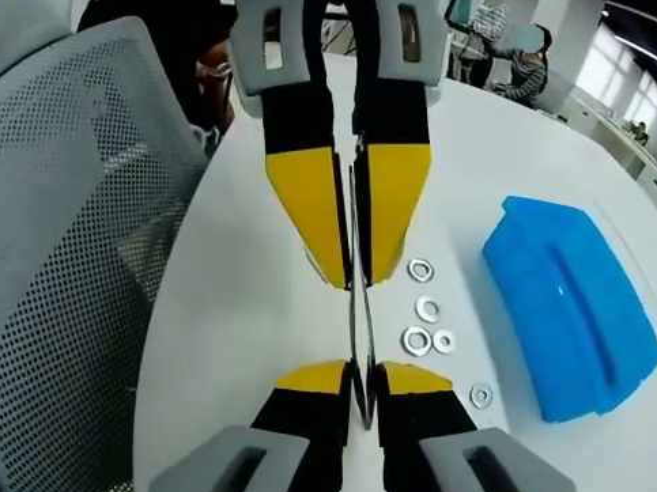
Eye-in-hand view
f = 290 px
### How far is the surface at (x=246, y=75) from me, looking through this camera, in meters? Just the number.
0.078

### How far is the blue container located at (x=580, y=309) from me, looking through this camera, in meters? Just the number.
0.180

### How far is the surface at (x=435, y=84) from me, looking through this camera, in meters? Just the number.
0.081

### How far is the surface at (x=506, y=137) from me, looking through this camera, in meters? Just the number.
0.403

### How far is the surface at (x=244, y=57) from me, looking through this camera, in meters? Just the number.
0.077

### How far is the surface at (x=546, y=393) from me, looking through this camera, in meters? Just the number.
0.125

